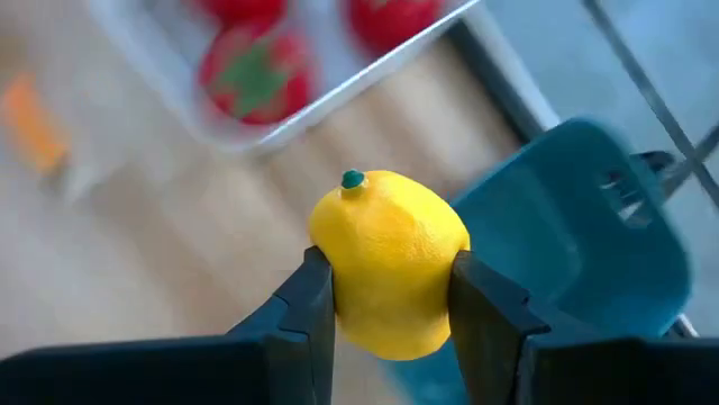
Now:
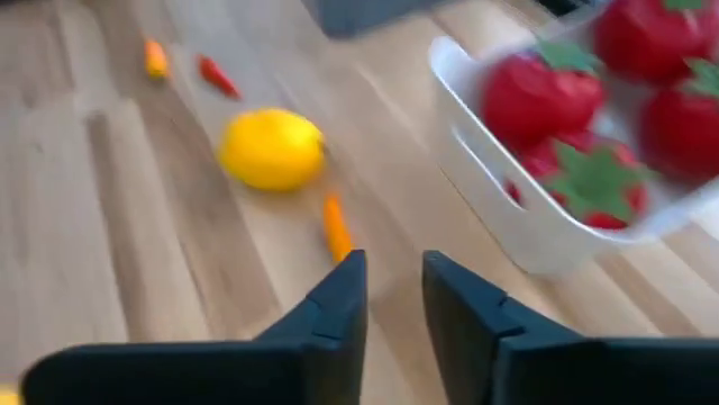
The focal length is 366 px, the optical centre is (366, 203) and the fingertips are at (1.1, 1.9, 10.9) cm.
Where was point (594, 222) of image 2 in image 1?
[252, 119]
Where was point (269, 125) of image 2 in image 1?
out of view
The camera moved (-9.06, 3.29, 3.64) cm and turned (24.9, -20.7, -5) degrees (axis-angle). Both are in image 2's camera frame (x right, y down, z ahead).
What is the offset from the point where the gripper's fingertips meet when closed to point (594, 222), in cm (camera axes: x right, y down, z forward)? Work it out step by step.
Match in image 1: (252, 119)
Lens distortion: small
Without the rotation = (252, 119) rotated by (-24.9, 20.7, 5) degrees = (390, 279)
Parallax in x = 390 - 594 = -204 px
Pixels from centre = 390 - 366 = 24 px
Depth = (focal length × move right - pixels from centre × move ahead) / parallax = (366 × (-9.06) - 24 × 3.64) / (-204) = (-3315.96 - 87.36) / (-204) = -3403.32 / (-204) = 16.7 cm
Right of the camera = (x - centre x) × depth / focal length = (594 - 366) × 16.7 / 366 = 10.4 cm
Down from the camera = (y - centre y) × depth / focal length = (222 - 203) × 16.7 / 366 = 0.9 cm
Offset = (right, down, depth) - fingertips = (10.4, 0.9, 16.7) - (1.1, 1.9, 10.9) = (9.3, -1.0, 5.8) cm
Between the fingers? no
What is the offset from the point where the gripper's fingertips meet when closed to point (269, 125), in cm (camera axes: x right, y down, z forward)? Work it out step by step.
Match in image 1: out of view, so can't triangulate
Depth by eye ≈ 22.7 cm
Right of the camera = (x - centre x) × depth / focal length = (269 - 366) × 22.7 / 366 = -6.0 cm
Down from the camera = (y - centre y) × depth / focal length = (125 - 203) × 22.7 / 366 = -4.8 cm
Offset = (right, down, depth) - fingertips = (-6.0, -4.8, 22.7) - (1.1, 1.9, 10.9) = (-7.1, -6.7, 11.8) cm
Between the fingers? no
